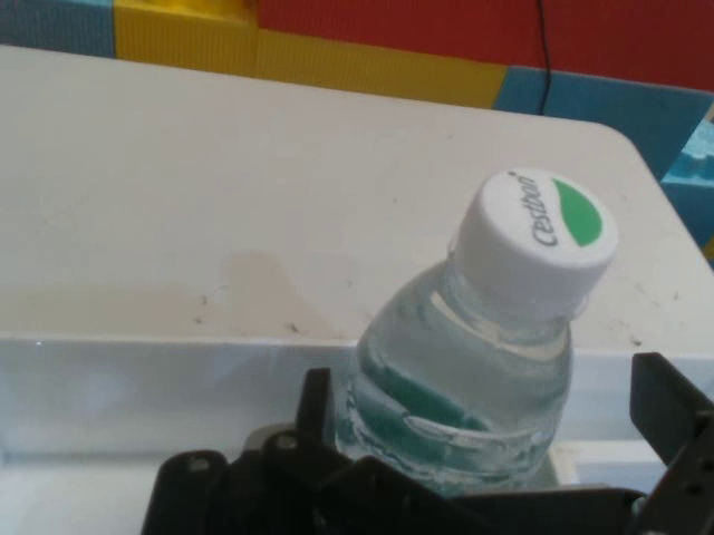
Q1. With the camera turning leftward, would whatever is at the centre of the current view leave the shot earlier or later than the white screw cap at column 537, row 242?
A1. later

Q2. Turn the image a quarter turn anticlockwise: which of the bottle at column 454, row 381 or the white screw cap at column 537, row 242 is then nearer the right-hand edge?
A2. the bottle

